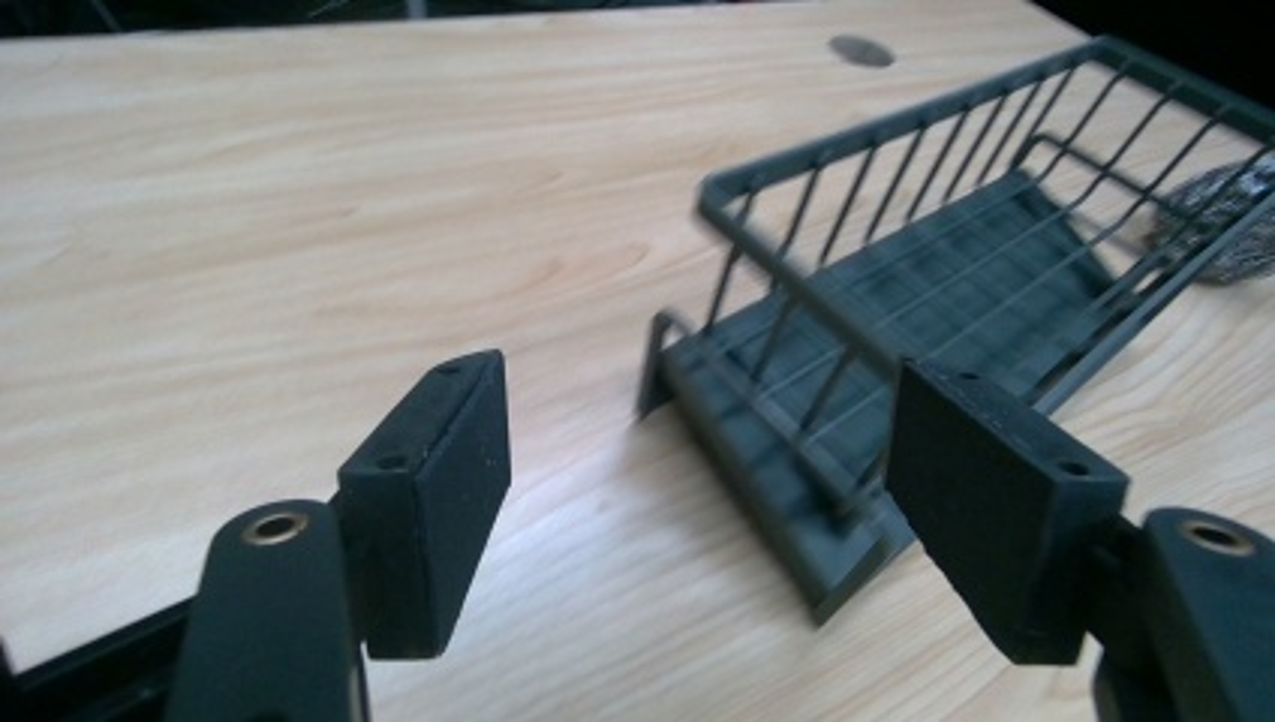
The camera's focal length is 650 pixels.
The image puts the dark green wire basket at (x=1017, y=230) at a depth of 0.307 meters.
